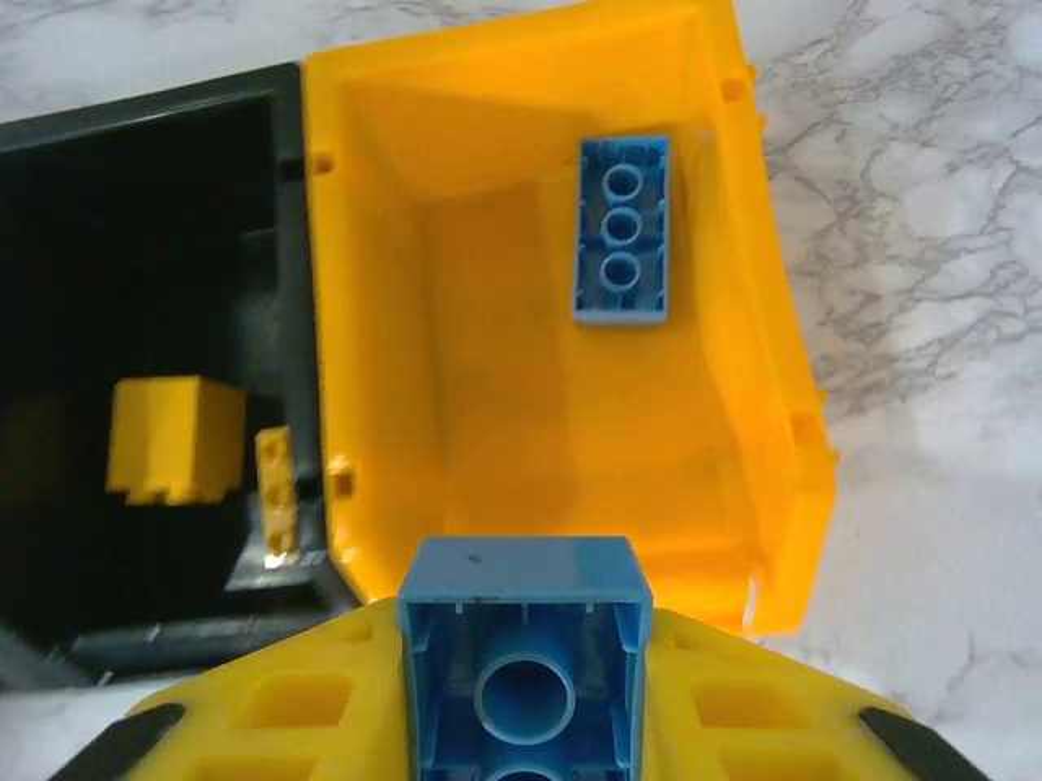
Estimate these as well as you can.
> Relative to the yellow lego at (179, 427), is the camera's pointing error a leftward one?
No
> If the small blue brick at (624, 171) slid steadily leftward across the picture while the yellow lego at (179, 427) stayed put, would their side-to-side gap shrink at first?
Yes
> Taking the top-left corner as the origin, which would have the maximum y pixel coordinate, the yellow lego at (179, 427) or the small blue brick at (624, 171)?
The yellow lego
